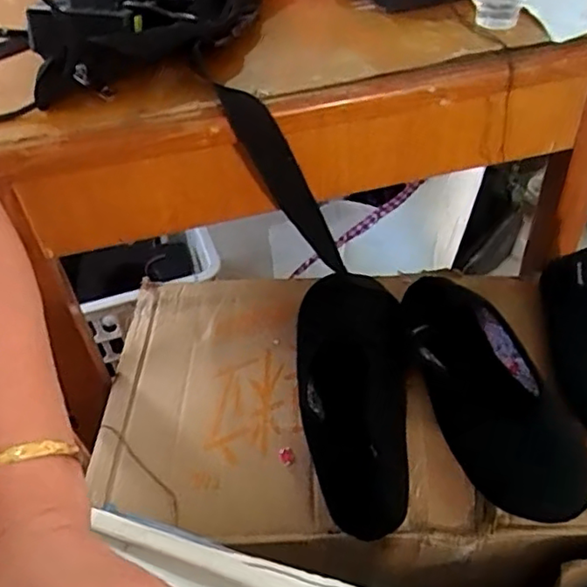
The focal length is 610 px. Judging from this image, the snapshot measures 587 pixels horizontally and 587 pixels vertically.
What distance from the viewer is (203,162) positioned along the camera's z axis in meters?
0.491

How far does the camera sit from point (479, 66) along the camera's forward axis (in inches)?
19.13

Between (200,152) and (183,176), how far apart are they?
31 mm

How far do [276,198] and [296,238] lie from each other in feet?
2.006

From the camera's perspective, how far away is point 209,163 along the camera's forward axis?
0.493 m

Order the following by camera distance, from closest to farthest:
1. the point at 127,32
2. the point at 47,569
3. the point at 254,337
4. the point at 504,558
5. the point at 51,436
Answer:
the point at 47,569
the point at 51,436
the point at 127,32
the point at 504,558
the point at 254,337

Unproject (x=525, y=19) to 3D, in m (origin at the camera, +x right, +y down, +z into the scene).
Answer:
(0.201, -0.237, 0.521)

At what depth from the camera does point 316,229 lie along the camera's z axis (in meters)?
0.542

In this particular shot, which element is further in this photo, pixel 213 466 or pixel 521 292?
pixel 521 292

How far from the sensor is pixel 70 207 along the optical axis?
508 mm

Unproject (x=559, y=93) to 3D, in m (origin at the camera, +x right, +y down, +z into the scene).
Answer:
(0.230, -0.173, 0.519)

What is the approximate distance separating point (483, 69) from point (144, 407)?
44.3 centimetres

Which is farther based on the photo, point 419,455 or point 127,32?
point 419,455

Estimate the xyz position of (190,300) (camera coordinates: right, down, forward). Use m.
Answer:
(-0.120, 0.008, 0.728)

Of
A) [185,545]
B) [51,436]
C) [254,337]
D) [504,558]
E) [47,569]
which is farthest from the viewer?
[254,337]

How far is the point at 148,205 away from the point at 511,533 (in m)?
0.418

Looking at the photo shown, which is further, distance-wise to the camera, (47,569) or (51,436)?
(51,436)

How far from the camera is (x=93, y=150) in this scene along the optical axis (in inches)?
17.74

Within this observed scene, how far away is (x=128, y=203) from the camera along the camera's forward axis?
514mm

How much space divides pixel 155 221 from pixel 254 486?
0.249 meters

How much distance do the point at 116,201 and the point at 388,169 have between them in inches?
9.33

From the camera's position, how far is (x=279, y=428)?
0.580 metres

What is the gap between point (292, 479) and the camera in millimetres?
556
